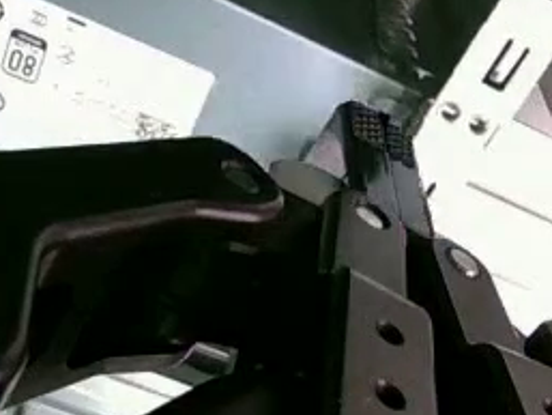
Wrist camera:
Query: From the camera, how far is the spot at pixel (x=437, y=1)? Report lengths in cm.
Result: 25.8 cm
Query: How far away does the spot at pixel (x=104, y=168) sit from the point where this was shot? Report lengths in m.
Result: 0.103 m
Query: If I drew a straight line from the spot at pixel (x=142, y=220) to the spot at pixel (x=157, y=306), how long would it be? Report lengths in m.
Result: 0.015 m
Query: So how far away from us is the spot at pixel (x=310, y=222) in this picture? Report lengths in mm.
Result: 122 mm
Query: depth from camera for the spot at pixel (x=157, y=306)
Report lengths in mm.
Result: 108 mm
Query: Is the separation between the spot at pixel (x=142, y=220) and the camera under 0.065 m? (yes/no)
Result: No
